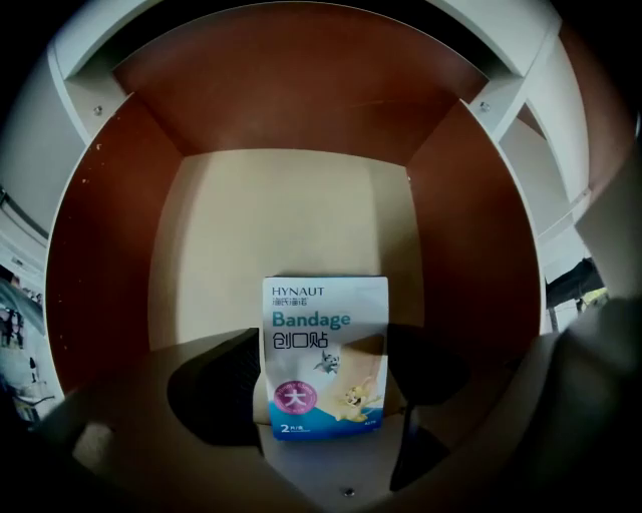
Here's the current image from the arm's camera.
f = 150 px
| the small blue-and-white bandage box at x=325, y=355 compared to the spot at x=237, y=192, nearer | The small blue-and-white bandage box at x=325, y=355. |
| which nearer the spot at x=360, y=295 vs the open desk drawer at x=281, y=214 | The spot at x=360, y=295. |
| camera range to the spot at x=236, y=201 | 0.126 m. |
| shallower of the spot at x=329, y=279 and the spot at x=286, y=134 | The spot at x=329, y=279. |
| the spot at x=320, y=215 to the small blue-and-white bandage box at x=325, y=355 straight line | 0.112 m. |
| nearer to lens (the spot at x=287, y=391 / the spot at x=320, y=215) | The spot at x=287, y=391. |
